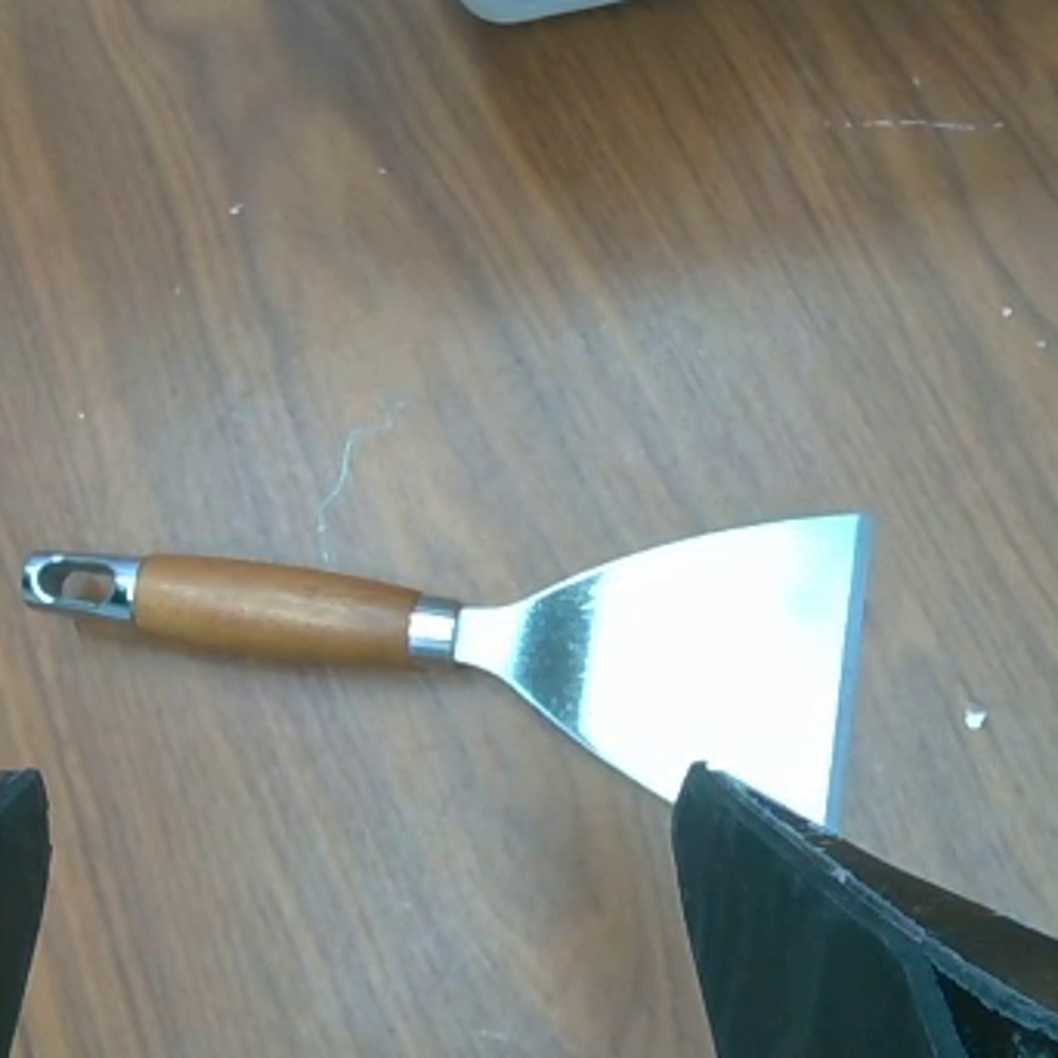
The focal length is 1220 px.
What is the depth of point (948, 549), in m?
0.302
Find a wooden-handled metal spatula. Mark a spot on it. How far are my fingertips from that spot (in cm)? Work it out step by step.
Where the fingertips would meet: at (356, 797), depth ≈ 14.9 cm
Wooden-handled metal spatula: at (697, 648), depth ≈ 31.2 cm
Forward = object depth - fingertip depth = 31.2 - 14.9 = 16.3 cm
Right of the fingertips ≈ 8.6 cm
Down from the fingertips ≈ -1.8 cm
Distance = √(forward² + right² + down²) = √(16.3² + 8.6² + (-1.8)²) = 18.5 cm
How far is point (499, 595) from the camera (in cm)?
33.1
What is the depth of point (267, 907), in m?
0.333
